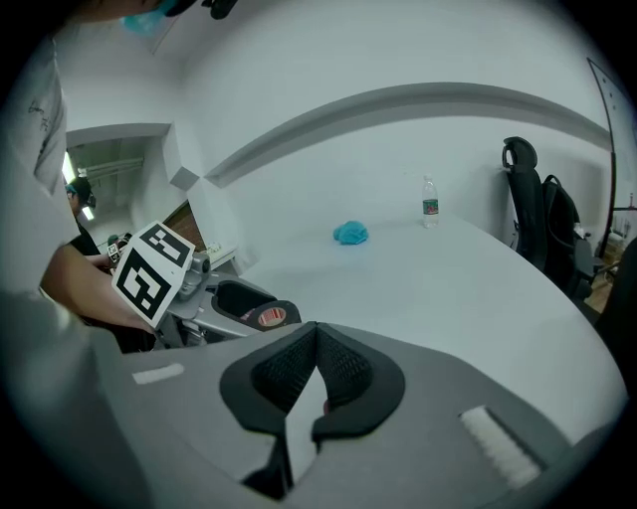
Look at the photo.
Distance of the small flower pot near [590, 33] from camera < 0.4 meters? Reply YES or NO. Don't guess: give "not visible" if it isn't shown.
not visible

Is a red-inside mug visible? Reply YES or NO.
NO.

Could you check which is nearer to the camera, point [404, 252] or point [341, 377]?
Point [341, 377].

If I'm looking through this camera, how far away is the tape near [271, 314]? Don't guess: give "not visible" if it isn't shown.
0.194 meters.

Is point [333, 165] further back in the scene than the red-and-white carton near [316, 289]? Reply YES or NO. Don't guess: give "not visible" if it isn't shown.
not visible

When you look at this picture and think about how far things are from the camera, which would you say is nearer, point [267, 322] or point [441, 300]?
Point [267, 322].

